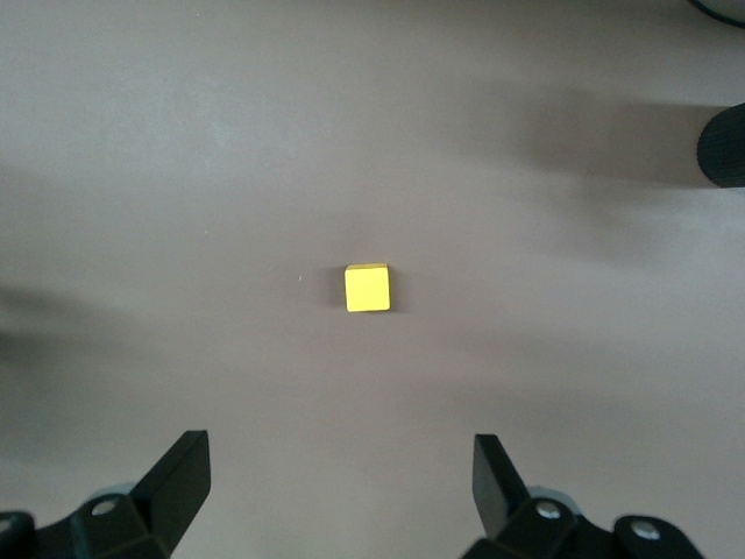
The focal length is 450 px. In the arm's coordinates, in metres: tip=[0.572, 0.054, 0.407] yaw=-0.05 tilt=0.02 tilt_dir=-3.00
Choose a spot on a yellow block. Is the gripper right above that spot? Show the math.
Yellow block: at (366, 280)
Going straight down, the gripper lands at: (369, 295)
Error right in the picture ≈ -0.004 m
Error up in the picture ≈ 0.019 m
Picture right, in the arm's axes = (cos(yaw), sin(yaw)) = (cos(-0.05), sin(-0.05)) = (0.999, -0.050)
Picture up, in the arm's axes = (-sin(yaw), cos(yaw)) = (0.050, 0.999)
Move = error right · picture right + error up · picture up = -0.004 · (0.999, -0.050) + 0.019 · (0.050, 0.999) = (-0.003, 0.019) m
Target = tip + move = (0.572, 0.054) + (-0.003, 0.019) = (0.569, 0.073) m
Length of the move = √((-0.003)² + 0.019²) = 0.019 m
Lined up (within 0.02 m)? 0.019 < 0.02, so yes
